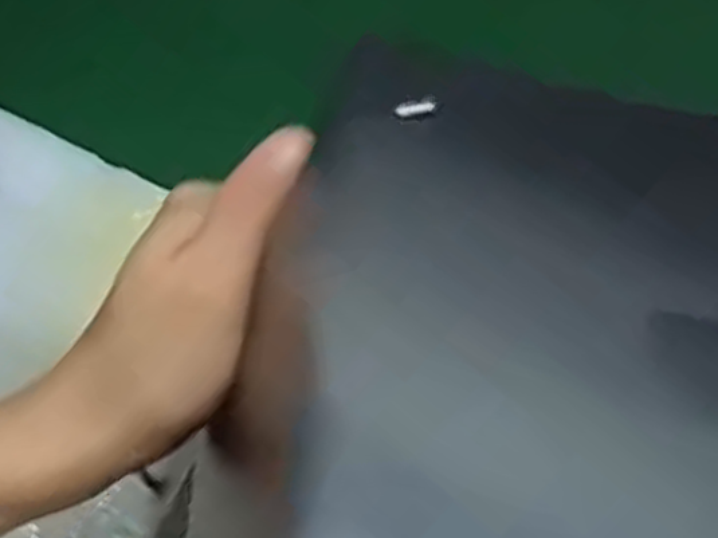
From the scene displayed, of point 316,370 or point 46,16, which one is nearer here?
point 316,370

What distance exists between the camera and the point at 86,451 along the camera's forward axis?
31.0cm

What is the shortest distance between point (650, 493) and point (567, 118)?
0.088 meters

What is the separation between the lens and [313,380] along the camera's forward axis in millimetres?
253

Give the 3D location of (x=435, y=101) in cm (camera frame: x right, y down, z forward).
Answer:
(1.7, -3.7, 24.3)

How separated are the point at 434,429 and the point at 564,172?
67 millimetres

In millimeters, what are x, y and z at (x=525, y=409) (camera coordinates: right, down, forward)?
(39, 34, 256)

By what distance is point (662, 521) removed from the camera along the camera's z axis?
0.818 ft

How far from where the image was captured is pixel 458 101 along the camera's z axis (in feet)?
0.800

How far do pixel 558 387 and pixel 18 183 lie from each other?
496mm

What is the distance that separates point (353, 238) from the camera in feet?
0.819

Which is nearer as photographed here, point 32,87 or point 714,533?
point 714,533

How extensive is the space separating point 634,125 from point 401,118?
0.170 ft

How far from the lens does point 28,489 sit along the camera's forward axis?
0.313 meters

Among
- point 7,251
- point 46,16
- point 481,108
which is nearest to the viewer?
point 481,108

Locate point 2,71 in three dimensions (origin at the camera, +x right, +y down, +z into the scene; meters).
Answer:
(-0.295, -0.164, 0.852)

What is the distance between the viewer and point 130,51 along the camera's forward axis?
0.904 meters

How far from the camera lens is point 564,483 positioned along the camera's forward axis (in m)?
0.253

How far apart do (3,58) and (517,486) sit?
0.716 metres

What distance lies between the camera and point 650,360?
0.251 meters

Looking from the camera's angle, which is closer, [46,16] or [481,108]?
[481,108]

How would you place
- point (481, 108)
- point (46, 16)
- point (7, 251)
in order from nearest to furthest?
point (481, 108)
point (7, 251)
point (46, 16)

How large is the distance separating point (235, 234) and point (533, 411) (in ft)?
0.332
